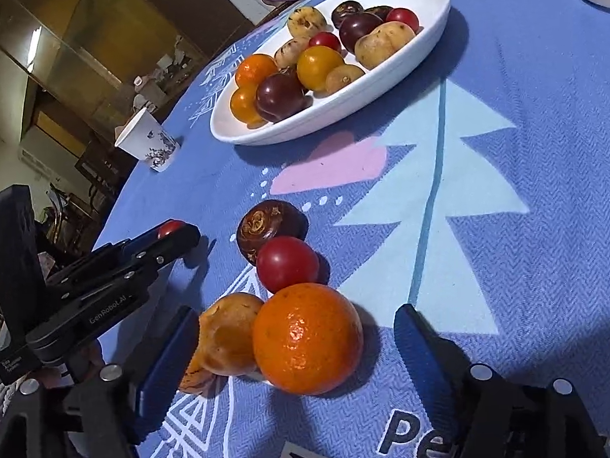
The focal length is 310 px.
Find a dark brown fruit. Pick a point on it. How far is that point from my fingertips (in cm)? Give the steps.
Where the fingertips would meet: pixel (300, 313), depth: about 12.9 cm
Dark brown fruit: pixel (268, 228), depth: about 17.3 cm
Ahead = object depth - fingertip depth = 17.3 - 12.9 = 4.4 cm
Right of the fingertips: about -1.7 cm
Down from the fingertips: about -3.6 cm
Total distance = sqrt(ahead^2 + right^2 + down^2) = sqrt(4.4^2 + (-1.7)^2 + (-3.6)^2) = 5.9 cm
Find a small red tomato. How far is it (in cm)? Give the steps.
Pixel: (287, 264)
Edge pixels: (257, 269), (315, 253)
Size in pixels = sqrt((315 - 257)^2 + (269 - 253)^2) = 60 px
Actual size: about 2.9 cm
Depth = focal length * actual size / size in pixels = 310 * 2.9 / 60 = 15.0 cm
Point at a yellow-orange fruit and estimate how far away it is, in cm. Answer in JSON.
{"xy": [228, 339], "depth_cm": 13.1}
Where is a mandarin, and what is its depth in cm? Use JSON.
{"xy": [307, 339], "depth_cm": 10.2}
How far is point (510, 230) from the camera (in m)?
0.11
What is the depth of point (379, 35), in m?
0.17
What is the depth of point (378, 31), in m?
0.17
